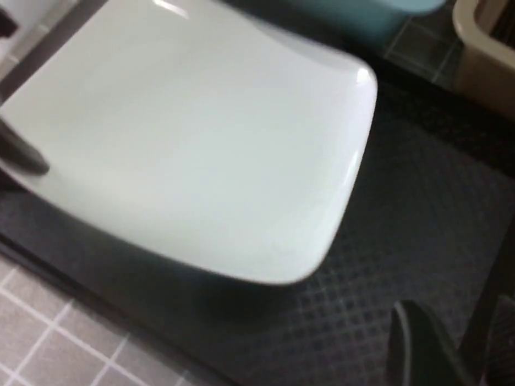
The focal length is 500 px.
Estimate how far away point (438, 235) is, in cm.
39.6
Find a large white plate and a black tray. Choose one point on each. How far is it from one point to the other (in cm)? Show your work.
Large white plate: at (193, 114), depth ≈ 39.1 cm
Black tray: at (454, 238), depth ≈ 39.6 cm
Offset across the image ≈ 22.8 cm
Depth offset = 39.6 - 39.1 = 0.5 cm
Straight-line distance = √(offset across the image² + depth offset²) = √(22.8² + 0.5²) = 22.8 cm
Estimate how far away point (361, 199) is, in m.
0.402
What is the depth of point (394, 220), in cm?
39.8
